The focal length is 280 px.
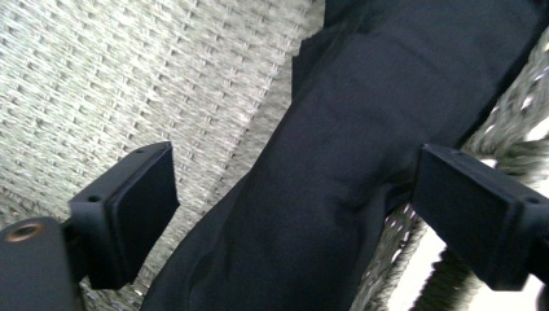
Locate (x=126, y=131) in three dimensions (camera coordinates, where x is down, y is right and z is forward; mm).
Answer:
(-19, -114, 215)

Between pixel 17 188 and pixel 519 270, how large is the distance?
301 millimetres

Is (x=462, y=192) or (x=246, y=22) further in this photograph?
(x=246, y=22)

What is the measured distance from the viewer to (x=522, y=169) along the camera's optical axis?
0.09 m

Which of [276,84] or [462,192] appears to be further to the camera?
[276,84]

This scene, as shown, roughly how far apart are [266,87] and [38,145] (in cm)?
18.4

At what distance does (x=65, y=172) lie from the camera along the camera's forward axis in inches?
8.56

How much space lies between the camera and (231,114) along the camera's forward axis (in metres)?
0.21

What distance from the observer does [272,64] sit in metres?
0.20

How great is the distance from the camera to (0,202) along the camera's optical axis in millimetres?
204

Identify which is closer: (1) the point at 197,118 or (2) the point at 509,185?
(2) the point at 509,185

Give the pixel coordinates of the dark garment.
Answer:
[337,175]

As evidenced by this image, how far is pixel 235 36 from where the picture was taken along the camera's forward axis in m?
0.21

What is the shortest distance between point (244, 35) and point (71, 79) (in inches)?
5.43

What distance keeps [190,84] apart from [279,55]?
0.226 feet

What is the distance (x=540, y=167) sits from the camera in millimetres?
88

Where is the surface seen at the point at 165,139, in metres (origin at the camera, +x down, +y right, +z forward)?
(-0.012, -0.083, 0.212)

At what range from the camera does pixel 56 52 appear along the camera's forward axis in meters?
0.21
